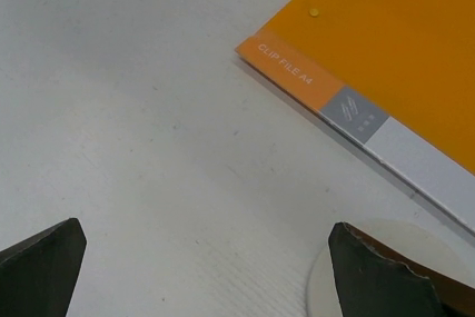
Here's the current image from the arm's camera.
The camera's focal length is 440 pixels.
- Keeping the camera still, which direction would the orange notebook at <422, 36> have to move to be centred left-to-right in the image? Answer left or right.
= left
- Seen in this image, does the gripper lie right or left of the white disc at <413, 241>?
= left
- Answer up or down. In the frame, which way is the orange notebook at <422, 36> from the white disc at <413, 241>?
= up
